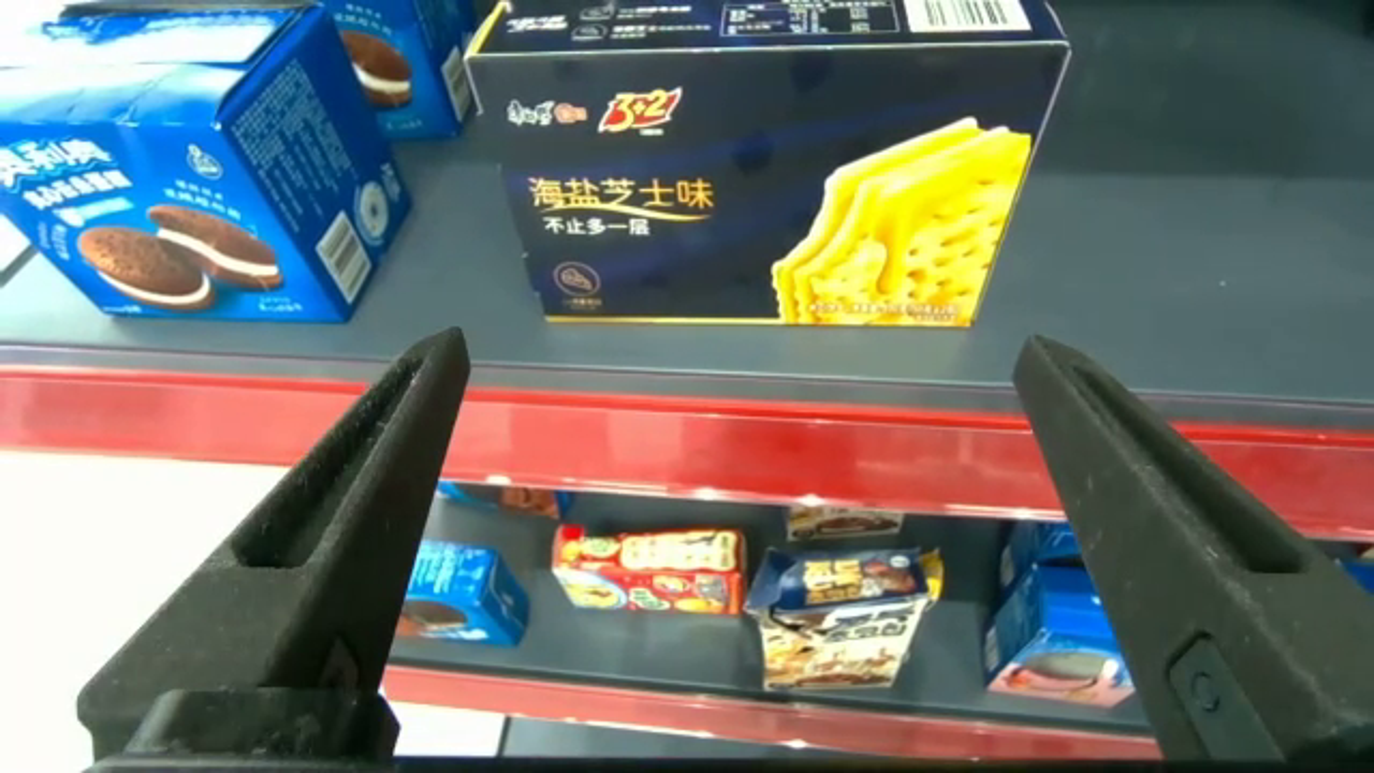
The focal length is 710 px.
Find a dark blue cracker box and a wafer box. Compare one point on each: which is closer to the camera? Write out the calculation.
Dark blue cracker box: pixel (202, 190), depth ≈ 22.7 cm
Wafer box: pixel (765, 151), depth ≈ 20.3 cm
Compare the depths: 20.3 < 22.7
Answer: wafer box
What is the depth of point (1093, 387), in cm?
10.6
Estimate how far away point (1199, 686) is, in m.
0.08
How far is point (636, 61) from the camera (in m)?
0.19
